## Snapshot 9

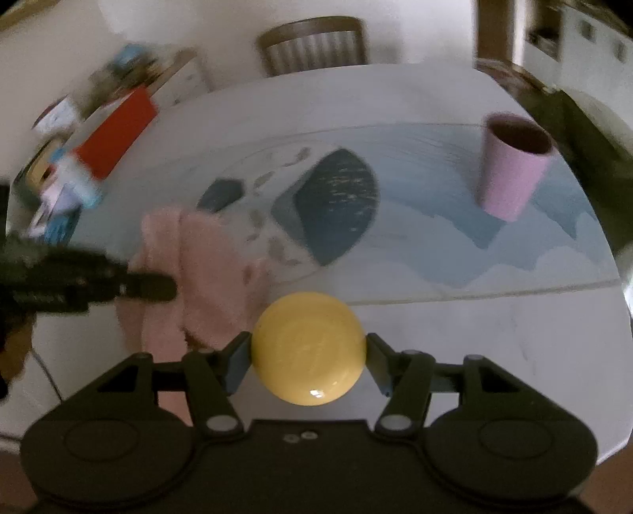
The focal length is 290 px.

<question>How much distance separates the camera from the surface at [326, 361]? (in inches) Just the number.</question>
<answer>4.7</answer>
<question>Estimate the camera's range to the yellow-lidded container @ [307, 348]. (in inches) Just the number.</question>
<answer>4.7</answer>
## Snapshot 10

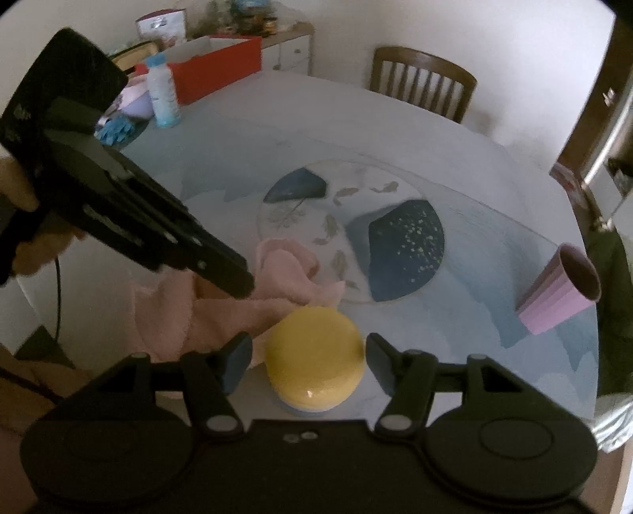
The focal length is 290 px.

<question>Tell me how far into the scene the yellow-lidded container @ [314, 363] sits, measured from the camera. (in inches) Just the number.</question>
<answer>5.6</answer>
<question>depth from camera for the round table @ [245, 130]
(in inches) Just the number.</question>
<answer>19.3</answer>
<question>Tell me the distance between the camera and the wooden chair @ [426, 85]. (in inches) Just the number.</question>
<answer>41.7</answer>
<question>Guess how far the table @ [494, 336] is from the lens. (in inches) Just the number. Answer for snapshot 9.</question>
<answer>8.6</answer>
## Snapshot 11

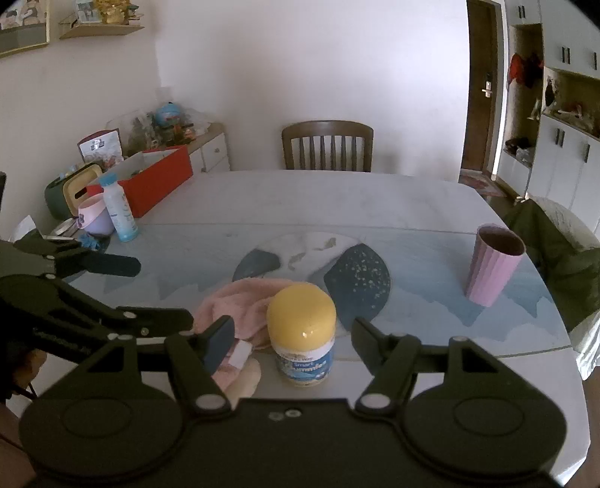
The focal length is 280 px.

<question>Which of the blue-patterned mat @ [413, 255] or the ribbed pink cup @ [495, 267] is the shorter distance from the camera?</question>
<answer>ribbed pink cup</answer>
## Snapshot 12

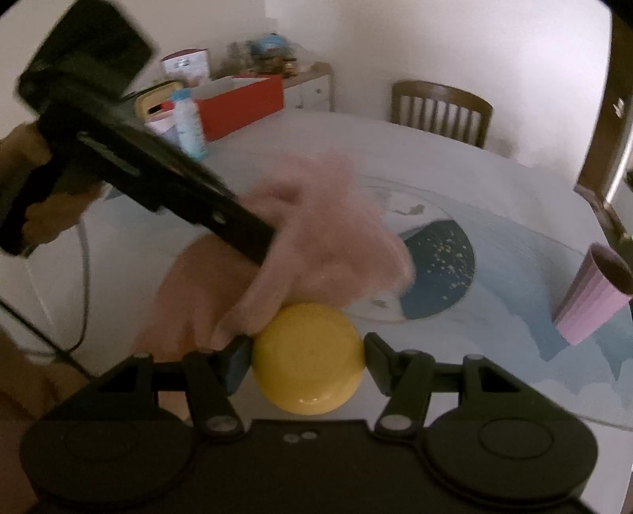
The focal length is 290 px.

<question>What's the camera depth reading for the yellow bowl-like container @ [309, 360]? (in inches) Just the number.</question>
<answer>4.8</answer>
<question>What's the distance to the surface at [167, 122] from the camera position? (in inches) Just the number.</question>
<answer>20.6</answer>
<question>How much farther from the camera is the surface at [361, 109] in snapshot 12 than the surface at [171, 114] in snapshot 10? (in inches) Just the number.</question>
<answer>32.1</answer>
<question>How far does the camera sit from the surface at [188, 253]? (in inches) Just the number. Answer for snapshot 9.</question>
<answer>7.8</answer>
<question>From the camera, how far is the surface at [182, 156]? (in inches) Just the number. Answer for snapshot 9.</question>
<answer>19.3</answer>
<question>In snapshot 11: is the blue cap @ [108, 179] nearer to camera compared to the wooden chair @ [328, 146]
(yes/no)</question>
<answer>yes</answer>
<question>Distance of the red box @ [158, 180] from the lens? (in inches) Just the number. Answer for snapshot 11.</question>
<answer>27.5</answer>
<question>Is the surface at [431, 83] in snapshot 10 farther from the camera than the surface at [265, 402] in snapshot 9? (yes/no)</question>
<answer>yes</answer>
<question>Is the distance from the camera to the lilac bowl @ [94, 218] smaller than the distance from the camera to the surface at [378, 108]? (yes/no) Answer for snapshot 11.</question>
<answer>yes</answer>
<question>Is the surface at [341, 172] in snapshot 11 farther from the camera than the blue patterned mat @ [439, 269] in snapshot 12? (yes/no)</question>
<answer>yes</answer>
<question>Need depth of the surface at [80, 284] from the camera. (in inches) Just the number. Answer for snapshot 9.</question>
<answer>4.9</answer>
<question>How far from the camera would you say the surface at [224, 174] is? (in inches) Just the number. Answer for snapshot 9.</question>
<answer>16.6</answer>
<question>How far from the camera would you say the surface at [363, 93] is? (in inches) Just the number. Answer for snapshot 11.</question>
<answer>46.9</answer>
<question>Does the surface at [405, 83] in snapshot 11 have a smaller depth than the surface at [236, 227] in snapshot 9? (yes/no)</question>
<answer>no</answer>
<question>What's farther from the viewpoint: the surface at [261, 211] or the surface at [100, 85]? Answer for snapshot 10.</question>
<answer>surface at [261, 211]</answer>
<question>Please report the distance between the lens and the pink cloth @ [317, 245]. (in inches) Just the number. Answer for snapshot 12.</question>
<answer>5.8</answer>
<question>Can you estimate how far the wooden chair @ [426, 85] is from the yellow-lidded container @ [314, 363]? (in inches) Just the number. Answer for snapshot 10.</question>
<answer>54.0</answer>
